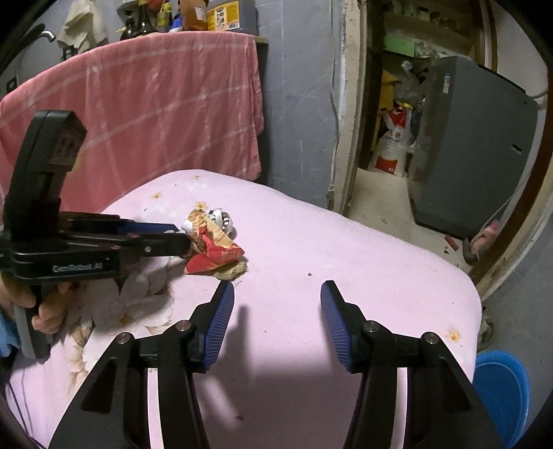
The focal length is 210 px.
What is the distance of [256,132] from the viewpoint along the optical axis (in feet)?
1.75

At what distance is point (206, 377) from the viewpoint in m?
0.10

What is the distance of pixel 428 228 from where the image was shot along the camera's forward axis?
897 millimetres

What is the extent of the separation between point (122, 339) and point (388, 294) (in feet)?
0.56

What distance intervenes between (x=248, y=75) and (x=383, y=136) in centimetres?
114.7

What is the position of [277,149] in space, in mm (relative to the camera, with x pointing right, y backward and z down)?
(11, -640, -257)

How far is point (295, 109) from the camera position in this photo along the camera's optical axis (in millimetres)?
525

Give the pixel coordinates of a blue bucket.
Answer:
[501,390]

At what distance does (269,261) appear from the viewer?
17.8cm

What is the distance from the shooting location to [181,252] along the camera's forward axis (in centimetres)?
14.9

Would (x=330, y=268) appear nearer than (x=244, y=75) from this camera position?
Yes

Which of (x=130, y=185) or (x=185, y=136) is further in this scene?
(x=185, y=136)

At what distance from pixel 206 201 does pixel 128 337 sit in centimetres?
18.7

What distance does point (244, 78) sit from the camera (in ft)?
1.31

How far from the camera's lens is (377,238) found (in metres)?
0.19

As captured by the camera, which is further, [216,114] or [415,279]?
[216,114]

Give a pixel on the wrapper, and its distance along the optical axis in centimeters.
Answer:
[214, 248], 15.6 centimeters

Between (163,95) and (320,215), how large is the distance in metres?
0.32

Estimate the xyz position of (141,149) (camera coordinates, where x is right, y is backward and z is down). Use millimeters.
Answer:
(-220, -284, -135)
